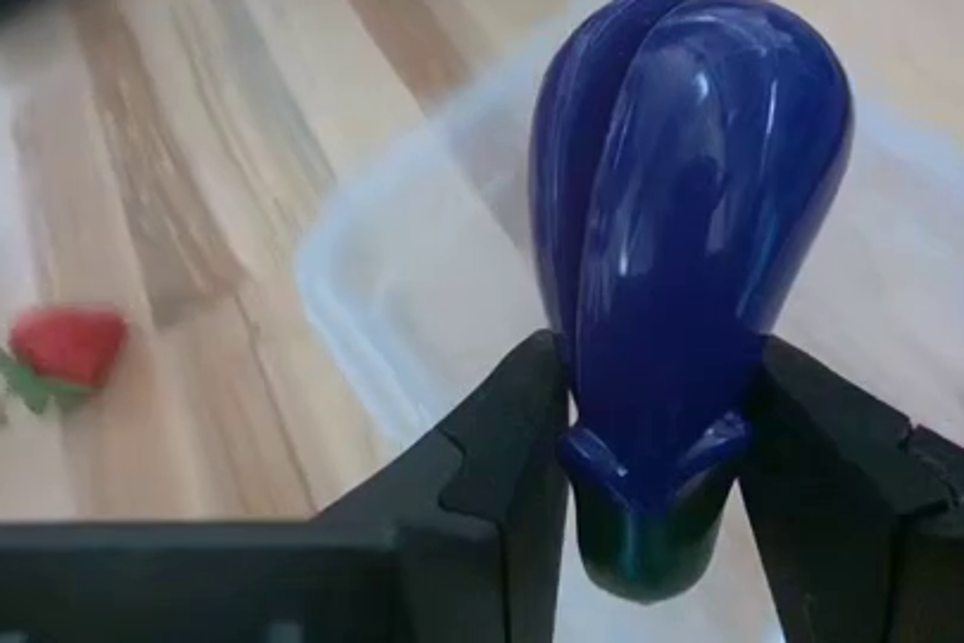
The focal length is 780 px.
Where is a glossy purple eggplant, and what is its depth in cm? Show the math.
Location: (696, 101)
Opposite edges: (537, 243), (773, 326)
Size in the image = √((773 - 537)² + (326 - 243)²) = 250 px
Real size ≈ 2.8 cm
Depth = focal length · real size / size in the image = 780 · 2.8 / 250 = 8.7 cm
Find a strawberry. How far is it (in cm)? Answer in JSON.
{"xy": [55, 360], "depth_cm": 27.0}
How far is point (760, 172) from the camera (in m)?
0.080
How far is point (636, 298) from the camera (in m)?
0.081
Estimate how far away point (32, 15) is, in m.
0.441
